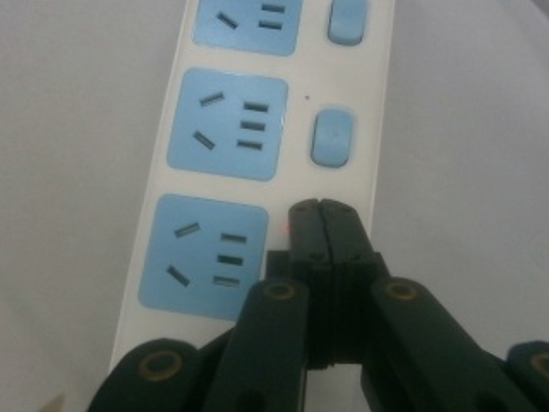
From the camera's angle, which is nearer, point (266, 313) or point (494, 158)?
point (266, 313)

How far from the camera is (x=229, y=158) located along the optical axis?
0.382 feet

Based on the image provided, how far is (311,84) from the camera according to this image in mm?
120

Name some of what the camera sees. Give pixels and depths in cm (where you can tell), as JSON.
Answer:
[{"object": "strip", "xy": [182, 103], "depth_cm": 12.0}, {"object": "small red light", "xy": [287, 229]}, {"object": "blue switch", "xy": [331, 139], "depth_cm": 11.5}]

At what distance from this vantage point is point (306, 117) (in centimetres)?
11.8

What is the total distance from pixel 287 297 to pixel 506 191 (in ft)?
0.38

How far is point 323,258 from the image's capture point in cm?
7.8

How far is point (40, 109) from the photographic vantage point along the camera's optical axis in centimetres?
15.2

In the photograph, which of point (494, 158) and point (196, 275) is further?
point (494, 158)

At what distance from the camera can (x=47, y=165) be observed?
0.15m

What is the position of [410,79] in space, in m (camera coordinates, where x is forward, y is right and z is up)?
(0.150, 0.056, 0.051)

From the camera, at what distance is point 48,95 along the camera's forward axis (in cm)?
15.3

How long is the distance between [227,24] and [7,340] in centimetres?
13.6

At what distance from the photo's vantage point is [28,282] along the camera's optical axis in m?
0.14

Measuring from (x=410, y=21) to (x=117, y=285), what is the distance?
158 millimetres

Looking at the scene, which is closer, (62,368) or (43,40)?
(62,368)

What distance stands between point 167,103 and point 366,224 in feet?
0.24

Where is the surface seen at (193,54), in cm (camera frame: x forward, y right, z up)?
(12.3, -2.7, 5.0)
